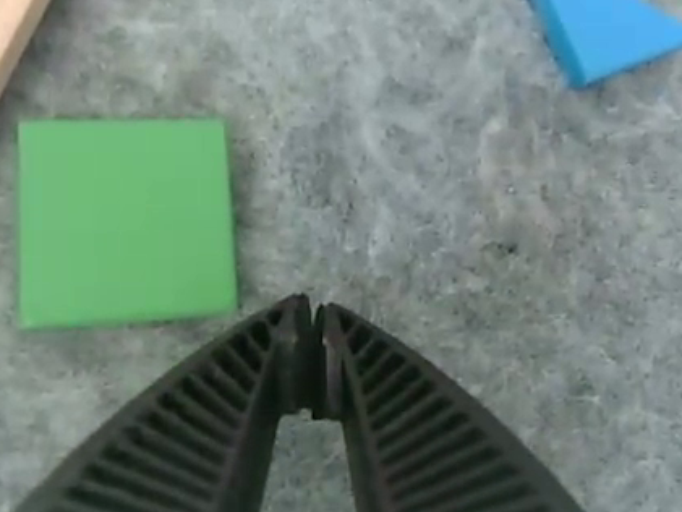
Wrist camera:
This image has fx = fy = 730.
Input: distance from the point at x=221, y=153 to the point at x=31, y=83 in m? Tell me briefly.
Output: Around 0.039 m, point to point.
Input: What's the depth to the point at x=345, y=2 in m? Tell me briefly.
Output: Somewhere near 0.156 m.
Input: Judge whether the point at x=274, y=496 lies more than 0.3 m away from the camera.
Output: No
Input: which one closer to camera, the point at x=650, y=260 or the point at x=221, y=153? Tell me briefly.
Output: It looks like the point at x=221, y=153 is nearer.
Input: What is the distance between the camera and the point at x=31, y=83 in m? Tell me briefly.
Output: That's 0.139 m.
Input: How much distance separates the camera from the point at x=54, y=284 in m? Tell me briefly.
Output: Maybe 0.127 m.
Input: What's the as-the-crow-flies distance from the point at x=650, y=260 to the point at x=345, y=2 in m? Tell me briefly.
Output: Looks like 0.090 m.
